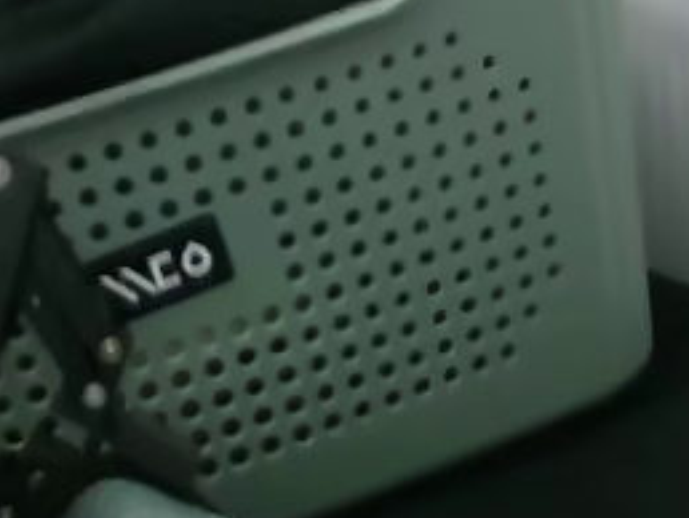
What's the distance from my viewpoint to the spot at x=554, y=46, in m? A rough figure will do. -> The spot at x=554, y=46 has a depth from the camera of 0.47 meters.
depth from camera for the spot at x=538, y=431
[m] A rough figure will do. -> The spot at x=538, y=431 appears at a camera distance of 0.52 meters.
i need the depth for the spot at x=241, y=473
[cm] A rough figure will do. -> The spot at x=241, y=473 sits 48 centimeters from the camera.
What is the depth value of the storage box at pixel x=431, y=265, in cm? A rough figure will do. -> The distance between the lens and the storage box at pixel x=431, y=265 is 48 centimeters.
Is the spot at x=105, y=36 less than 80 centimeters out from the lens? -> yes
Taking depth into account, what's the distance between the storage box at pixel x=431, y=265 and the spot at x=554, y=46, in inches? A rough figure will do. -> Taking depth into account, the storage box at pixel x=431, y=265 and the spot at x=554, y=46 are 3 inches apart.
